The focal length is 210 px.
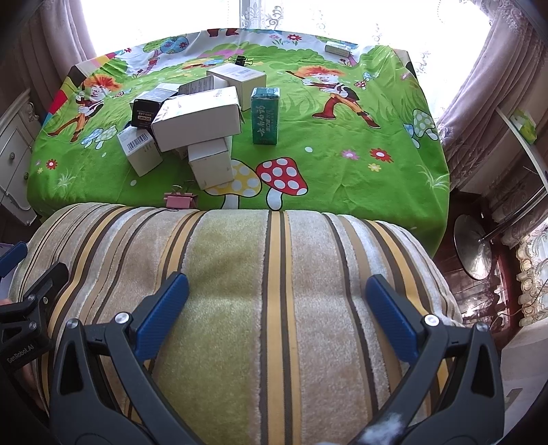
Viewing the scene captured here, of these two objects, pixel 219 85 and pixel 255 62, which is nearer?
pixel 219 85

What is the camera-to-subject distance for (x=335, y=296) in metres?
0.107

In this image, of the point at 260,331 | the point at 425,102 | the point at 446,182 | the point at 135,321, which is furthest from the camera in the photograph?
the point at 425,102

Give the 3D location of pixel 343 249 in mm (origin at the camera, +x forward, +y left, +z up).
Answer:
(131, -42, -24)

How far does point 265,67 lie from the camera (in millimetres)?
405

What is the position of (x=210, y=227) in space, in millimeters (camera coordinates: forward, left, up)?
(137, 45, -10)

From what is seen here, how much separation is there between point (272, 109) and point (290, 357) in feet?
0.726

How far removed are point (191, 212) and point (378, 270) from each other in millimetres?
146

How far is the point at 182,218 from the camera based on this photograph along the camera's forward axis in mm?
147

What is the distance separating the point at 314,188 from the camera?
0.225 m

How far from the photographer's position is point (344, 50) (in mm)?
444

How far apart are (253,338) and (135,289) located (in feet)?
0.252

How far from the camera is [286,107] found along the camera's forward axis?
1.006 ft

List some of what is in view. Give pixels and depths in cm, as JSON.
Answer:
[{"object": "large white box", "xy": [197, 118], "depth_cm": 17.2}, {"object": "pink binder clip", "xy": [182, 200], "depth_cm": 18.9}, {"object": "teal box", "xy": [265, 115], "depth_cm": 21.6}, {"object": "small white box", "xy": [337, 48], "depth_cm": 44.3}]

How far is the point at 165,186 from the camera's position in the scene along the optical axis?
0.218 meters

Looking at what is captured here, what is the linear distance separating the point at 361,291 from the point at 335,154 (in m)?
0.189

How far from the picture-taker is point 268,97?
198 mm

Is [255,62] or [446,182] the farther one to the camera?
[255,62]
